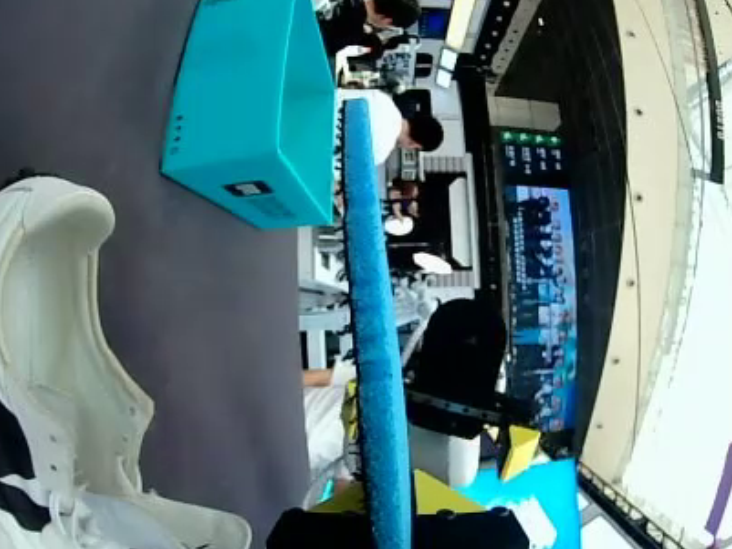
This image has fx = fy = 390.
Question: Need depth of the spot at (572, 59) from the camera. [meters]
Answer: 5.618 m

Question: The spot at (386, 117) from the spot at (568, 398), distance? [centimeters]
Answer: 634.5 cm

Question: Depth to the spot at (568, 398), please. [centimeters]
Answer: 601.6 cm

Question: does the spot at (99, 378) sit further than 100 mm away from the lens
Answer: yep

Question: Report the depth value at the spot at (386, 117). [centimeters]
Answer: 163.1 cm

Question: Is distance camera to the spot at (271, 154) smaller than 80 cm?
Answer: yep

